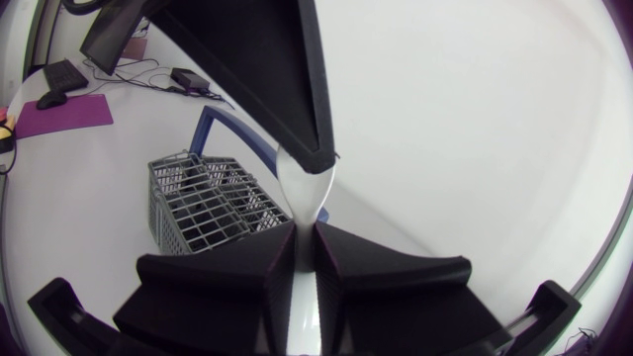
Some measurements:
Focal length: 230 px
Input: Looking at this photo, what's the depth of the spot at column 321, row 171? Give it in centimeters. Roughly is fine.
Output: The spot at column 321, row 171 sits about 10 centimeters away.
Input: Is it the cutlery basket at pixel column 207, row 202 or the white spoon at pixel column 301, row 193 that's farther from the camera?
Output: My answer is the cutlery basket.
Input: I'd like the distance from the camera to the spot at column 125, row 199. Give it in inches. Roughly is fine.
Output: Around 12 inches.
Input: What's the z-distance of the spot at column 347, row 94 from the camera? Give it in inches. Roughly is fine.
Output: Estimated at 28 inches.
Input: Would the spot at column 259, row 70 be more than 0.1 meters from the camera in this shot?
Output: Nope
